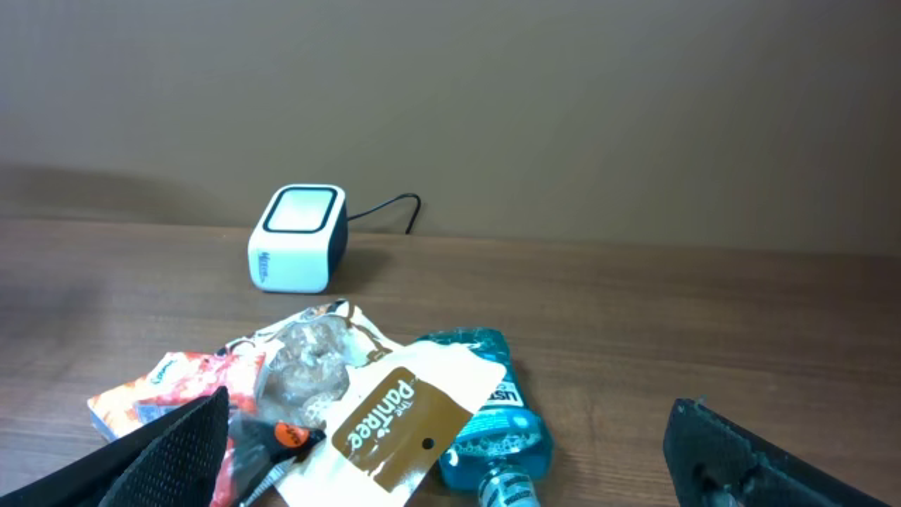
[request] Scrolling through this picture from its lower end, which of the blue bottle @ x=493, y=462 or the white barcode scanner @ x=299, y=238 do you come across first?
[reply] the blue bottle
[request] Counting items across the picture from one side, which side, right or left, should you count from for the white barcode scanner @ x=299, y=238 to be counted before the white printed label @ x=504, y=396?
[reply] left
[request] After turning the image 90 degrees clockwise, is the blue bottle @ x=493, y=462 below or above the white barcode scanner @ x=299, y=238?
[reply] below
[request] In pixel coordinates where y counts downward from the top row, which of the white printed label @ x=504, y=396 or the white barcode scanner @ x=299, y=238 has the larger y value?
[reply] the white printed label
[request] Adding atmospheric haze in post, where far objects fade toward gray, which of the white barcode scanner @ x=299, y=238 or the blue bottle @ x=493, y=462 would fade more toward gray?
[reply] the white barcode scanner
